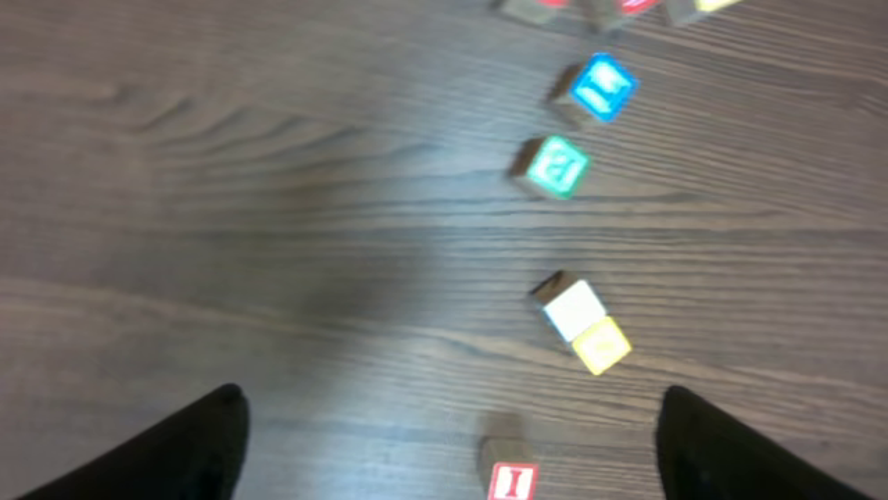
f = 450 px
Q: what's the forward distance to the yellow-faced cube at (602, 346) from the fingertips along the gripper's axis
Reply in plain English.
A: That'd be 0.160 m.
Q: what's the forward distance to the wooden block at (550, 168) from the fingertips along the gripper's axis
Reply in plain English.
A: That'd be 0.189 m.
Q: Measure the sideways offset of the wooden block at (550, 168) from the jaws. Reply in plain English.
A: 0.061 m right, more or less.
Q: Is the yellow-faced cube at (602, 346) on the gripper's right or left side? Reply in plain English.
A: That's right.
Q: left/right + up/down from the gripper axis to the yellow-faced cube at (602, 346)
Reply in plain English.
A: Shift 0.100 m right and 0.108 m down.
